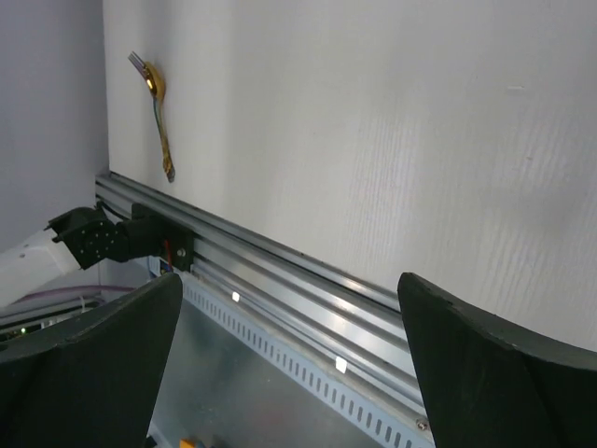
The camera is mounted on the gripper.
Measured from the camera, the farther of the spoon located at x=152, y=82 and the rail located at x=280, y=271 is the spoon.
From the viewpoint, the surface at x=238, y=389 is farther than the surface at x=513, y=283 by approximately 26.9 centimeters.
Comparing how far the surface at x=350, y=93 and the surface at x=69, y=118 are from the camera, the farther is the surface at x=69, y=118.
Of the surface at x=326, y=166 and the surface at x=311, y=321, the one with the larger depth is the surface at x=311, y=321.
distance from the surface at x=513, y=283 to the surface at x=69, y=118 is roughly 82.4 centimeters
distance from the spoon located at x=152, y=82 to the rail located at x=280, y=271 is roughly 34.8 centimeters
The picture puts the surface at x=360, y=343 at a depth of 35.8 centimeters.
